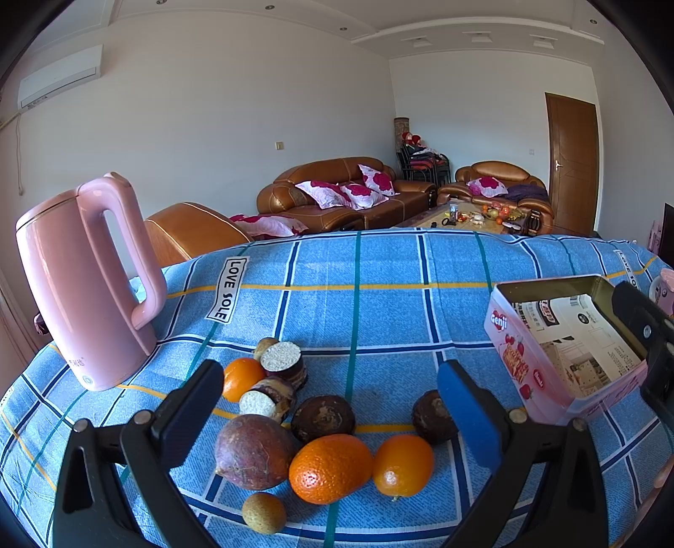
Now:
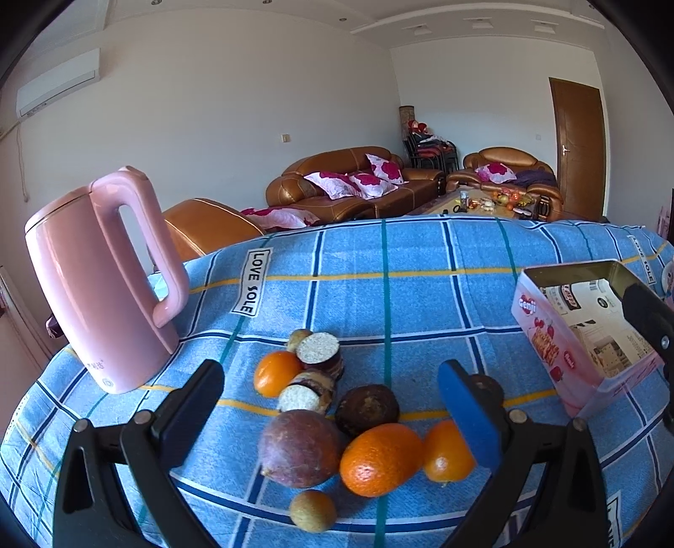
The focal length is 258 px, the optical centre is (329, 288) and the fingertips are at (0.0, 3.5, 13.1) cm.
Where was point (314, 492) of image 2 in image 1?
[266, 495]
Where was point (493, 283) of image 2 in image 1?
[467, 298]
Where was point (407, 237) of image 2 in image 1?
[380, 250]
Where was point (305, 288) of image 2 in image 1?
[277, 297]
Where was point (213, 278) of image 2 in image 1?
[192, 284]
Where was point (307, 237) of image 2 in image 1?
[283, 247]
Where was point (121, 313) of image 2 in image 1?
[102, 314]
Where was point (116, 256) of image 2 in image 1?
[99, 259]
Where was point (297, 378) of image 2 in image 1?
[257, 384]
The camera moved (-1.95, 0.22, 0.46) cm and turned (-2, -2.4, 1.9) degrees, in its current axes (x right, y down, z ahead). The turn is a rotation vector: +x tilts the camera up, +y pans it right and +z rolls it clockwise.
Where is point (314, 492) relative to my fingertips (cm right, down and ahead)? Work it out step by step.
Match in image 1: (266, 495)
Lens distortion: too large to triangulate
Estimated depth: about 10.8 cm
Right of the camera: about -0.8 cm
Down from the camera: about 11.1 cm
From the fingertips = (right, down, depth) - fingertips = (-0.8, 11.1, 10.8) - (0.0, 3.5, 13.1) = (-0.8, 7.6, -2.3) cm
Between the fingers? no
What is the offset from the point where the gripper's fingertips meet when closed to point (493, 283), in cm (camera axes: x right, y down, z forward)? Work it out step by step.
Match in image 1: (467, 298)
Lens distortion: too large to triangulate
Estimated depth: about 24.3 cm
Right of the camera: about 18.1 cm
Down from the camera: about -0.5 cm
From the fingertips = (right, down, depth) - fingertips = (18.1, -0.5, 24.3) - (0.0, 3.5, 13.1) = (18.1, -4.0, 11.2) cm
Between the fingers? no
